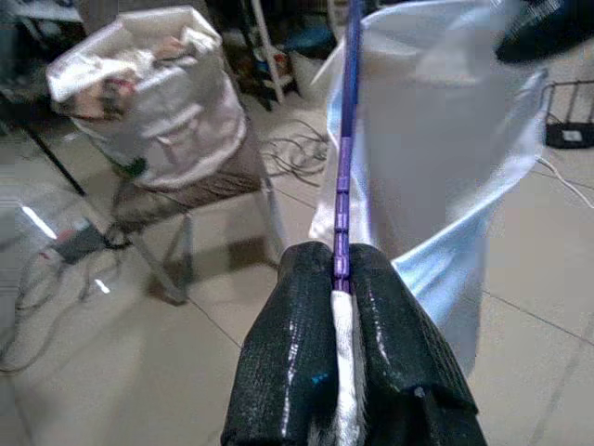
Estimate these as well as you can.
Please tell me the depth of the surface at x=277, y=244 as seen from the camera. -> It's 111.0 centimeters away.
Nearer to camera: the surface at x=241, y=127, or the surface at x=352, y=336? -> The surface at x=352, y=336 is closer.
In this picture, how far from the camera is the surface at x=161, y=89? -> Estimated at 78.3 centimeters.
